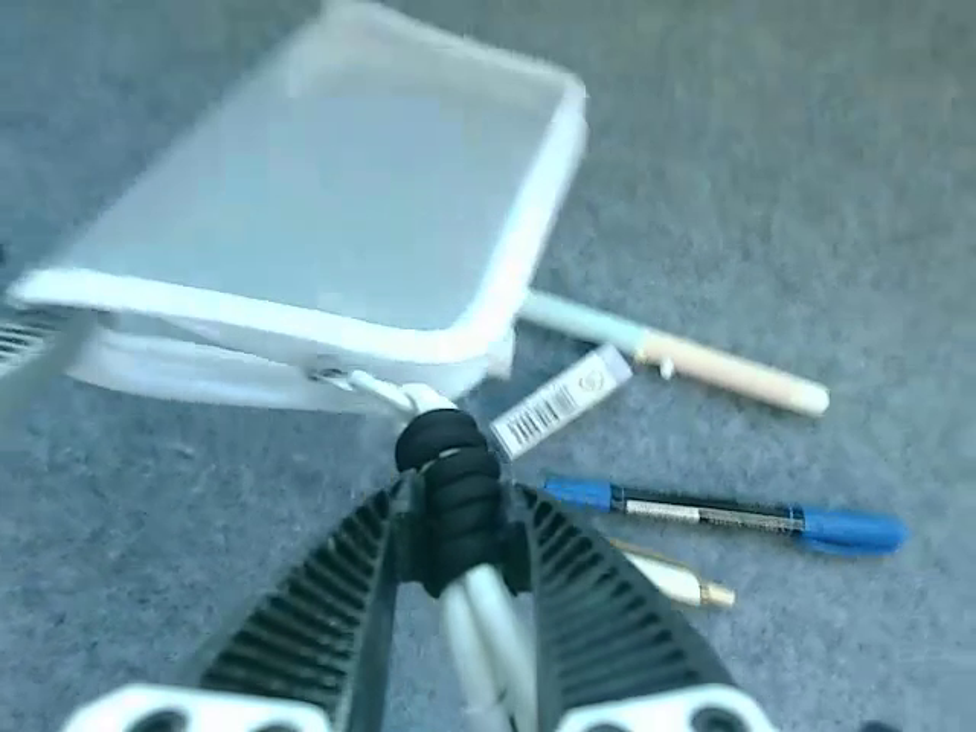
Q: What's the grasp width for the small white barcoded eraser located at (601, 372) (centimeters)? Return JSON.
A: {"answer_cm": 1.8}
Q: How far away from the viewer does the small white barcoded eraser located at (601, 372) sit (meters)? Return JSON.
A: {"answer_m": 0.273}
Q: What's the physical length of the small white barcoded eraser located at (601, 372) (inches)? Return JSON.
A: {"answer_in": 2.4}
